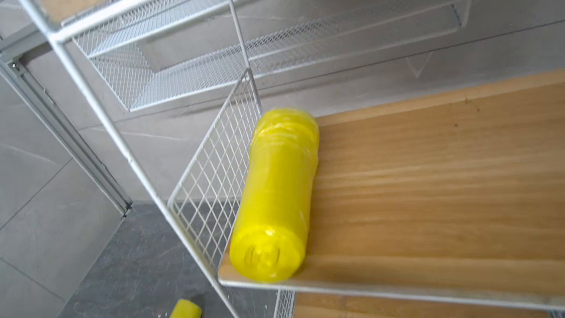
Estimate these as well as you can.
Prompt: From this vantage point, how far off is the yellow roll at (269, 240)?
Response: Approx. 154 mm

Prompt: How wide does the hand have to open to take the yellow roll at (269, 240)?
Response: Approx. 44 mm

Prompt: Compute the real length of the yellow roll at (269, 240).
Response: Approx. 133 mm

